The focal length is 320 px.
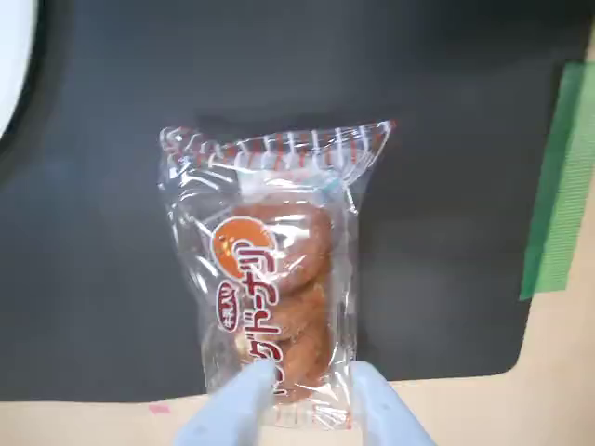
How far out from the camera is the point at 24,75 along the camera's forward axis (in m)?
0.142

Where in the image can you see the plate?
(10,56)

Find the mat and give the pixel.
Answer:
[94, 233]

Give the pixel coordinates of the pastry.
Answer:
(274, 280)

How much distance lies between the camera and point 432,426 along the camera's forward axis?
7.59 inches

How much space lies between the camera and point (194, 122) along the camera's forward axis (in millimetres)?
145

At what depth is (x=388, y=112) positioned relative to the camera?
133mm

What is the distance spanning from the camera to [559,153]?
0.432 ft

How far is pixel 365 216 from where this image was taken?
0.146m

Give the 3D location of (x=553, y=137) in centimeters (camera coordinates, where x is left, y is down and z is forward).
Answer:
(-11.5, -4.4, 13.0)

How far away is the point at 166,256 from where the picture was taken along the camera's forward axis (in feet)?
0.574

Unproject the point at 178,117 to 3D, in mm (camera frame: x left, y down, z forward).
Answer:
(42, -57, 145)

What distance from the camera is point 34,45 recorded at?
0.453 feet
